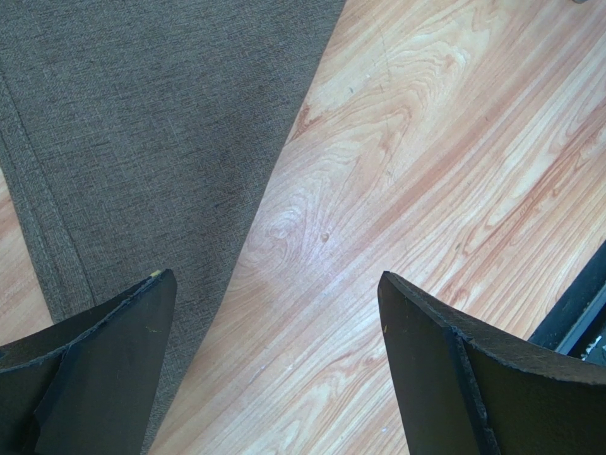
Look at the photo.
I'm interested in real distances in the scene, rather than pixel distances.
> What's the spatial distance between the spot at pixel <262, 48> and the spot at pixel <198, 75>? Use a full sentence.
The direct distance between the spot at pixel <262, 48> and the spot at pixel <198, 75> works out to 3.9 cm.
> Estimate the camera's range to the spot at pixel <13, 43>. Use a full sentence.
The spot at pixel <13, 43> has a depth from the camera of 19.2 cm.
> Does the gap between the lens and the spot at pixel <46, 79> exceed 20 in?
nope
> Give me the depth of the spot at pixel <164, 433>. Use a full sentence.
Measured from the camera, the spot at pixel <164, 433> is 20.4 cm away.
